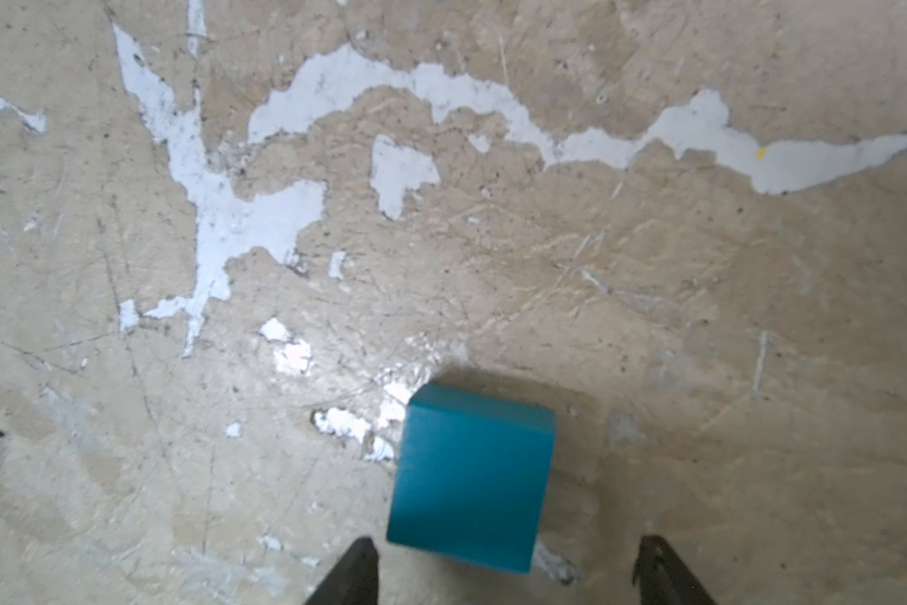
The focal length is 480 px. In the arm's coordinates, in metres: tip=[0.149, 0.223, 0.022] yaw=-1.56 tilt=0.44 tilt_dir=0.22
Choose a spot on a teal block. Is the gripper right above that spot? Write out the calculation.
Teal block: pixel (476, 449)
Where the gripper would land: (500, 564)
Gap right in the image ≈ -0.005 m
Gap up in the image ≈ 0.022 m
Image right, in the arm's axes = (cos(yaw), sin(yaw)) = (cos(-1.56), sin(-1.56)) = (0.011, -1.000)
Image up, in the arm's axes = (-sin(yaw), cos(yaw)) = (1.000, 0.011)
Move = gap right × image right + gap up × image up = -0.005 × (0.011, -1.000) + 0.022 × (1.000, 0.011) = (0.022, 0.005) m
New position = tip + move = (0.149, 0.223) + (0.022, 0.005) = (0.171, 0.228) m
Distance to move = √(0.022² + 0.005²) = 0.023 m
Lined up (within 0.02 m)? 0.023 ≥ 0.02, so no
